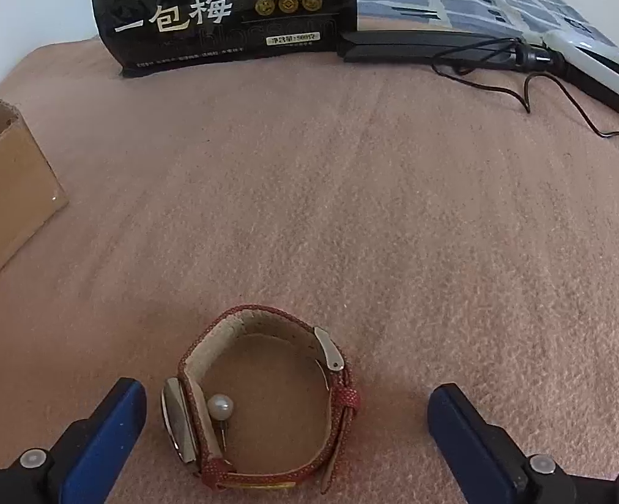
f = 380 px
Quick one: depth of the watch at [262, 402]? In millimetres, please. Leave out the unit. 116
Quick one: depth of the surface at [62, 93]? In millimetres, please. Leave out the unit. 316
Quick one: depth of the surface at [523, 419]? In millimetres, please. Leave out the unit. 105
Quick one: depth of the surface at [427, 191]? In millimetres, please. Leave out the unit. 177
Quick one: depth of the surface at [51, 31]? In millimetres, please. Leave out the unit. 456
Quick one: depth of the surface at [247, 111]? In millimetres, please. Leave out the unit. 235
